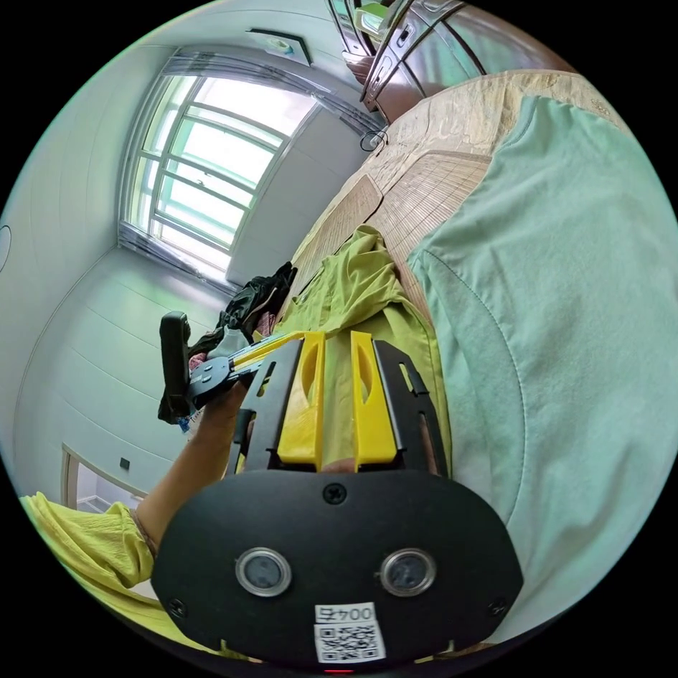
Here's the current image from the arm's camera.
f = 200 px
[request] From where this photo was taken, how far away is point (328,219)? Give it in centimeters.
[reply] Around 103.6cm
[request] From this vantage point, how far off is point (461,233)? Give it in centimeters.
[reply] Around 16.1cm
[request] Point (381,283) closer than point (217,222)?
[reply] Yes
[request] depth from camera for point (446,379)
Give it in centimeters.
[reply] Around 14.2cm
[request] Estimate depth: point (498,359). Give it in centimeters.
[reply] Around 10.0cm
